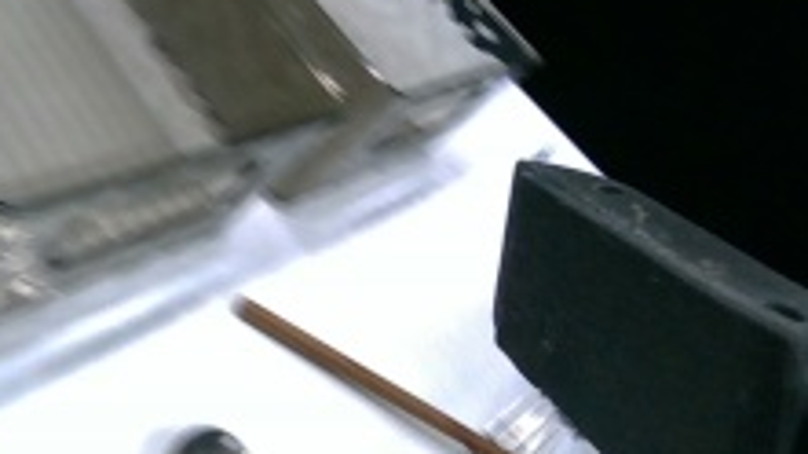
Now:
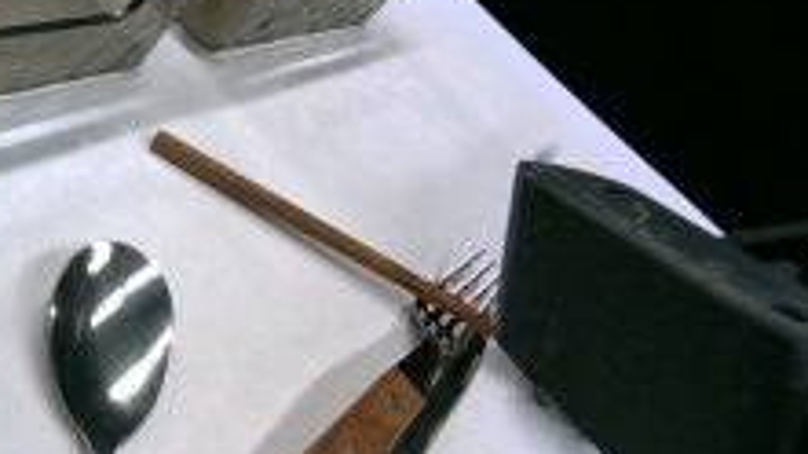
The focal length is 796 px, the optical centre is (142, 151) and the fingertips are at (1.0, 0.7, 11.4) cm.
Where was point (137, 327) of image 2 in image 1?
out of view
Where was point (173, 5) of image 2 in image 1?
[259, 183]
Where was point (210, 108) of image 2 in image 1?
[286, 262]
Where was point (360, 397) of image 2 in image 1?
out of view
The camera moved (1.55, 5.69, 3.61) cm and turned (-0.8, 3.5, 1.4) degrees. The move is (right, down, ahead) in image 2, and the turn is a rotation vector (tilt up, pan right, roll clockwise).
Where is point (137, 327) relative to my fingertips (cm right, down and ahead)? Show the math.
Same point in image 1: out of view, so can't triangulate
Estimated depth ~ 20.0 cm
Right of the camera = (x - centre x) * depth / focal length = (137 - 142) * 20.0 / 796 = -0.1 cm
Down from the camera = (y - centre y) * depth / focal length = (327 - 151) * 20.0 / 796 = 4.4 cm
From the fingertips = (right, down, depth) - fingertips = (-0.1, 4.4, 20.0) - (1.0, 0.7, 11.4) = (-1.1, 3.7, 8.6) cm
Between the fingers? no
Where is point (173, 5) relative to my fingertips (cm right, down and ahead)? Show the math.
Same point in image 1: (259, 183)
Lens distortion: small
Corrected for the turn = (259, 183) rotated by (0.8, -3.5, -1.4) degrees = (210, 169)
Disparity in y = 169 - 5 = 164 px
Pixels from centre = 169 - 151 = 18 px
Depth = (focal length * move down - pixels from centre * move ahead) / disparity = (796 * 5.69 - 18 * 3.61) / 164 = (4529.24 - 64.98) / 164 = 4464.26 / 164 = 27.2 cm
Right of the camera = (x - centre x) * depth / focal length = (173 - 142) * 27.2 / 796 = 1.1 cm
Down from the camera = (y - centre y) * depth / focal length = (5 - 151) * 27.2 / 796 = -5.0 cm
From the fingertips = (right, down, depth) - fingertips = (1.1, -5.0, 27.2) - (1.0, 0.7, 11.4) = (0.1, -5.7, 15.8) cm
Between the fingers? no
